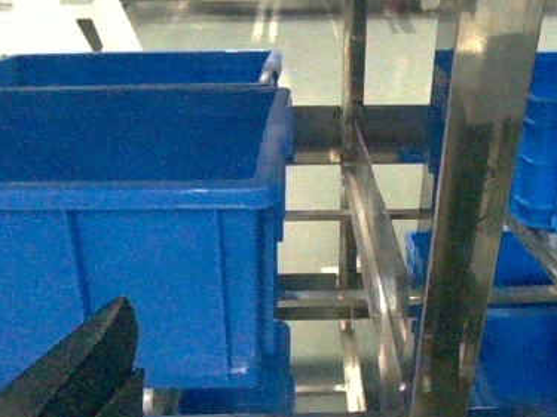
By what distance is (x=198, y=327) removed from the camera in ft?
1.485

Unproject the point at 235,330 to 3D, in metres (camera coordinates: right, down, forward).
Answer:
(-0.031, 0.090, 0.456)

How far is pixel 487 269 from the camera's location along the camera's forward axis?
0.329 m

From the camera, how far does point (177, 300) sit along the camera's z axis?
0.443 meters

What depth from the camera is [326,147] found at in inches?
42.57

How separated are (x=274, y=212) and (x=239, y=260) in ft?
0.152

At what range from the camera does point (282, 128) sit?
1.748 feet

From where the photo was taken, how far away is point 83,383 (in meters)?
0.086

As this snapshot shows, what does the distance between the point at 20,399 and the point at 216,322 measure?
37.7cm

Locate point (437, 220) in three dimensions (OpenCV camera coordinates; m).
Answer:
(0.084, 0.006, 0.311)

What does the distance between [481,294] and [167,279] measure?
0.217m

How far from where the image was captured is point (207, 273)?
0.431 meters

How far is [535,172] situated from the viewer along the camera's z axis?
68.1 centimetres

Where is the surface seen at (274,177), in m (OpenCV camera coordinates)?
(-0.002, -0.022, 0.412)

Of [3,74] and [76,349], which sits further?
[3,74]

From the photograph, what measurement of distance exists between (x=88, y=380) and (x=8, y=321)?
1.359 feet

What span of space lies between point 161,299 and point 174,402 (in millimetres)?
106

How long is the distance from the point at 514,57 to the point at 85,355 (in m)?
0.235

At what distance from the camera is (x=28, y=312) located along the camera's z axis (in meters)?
0.456
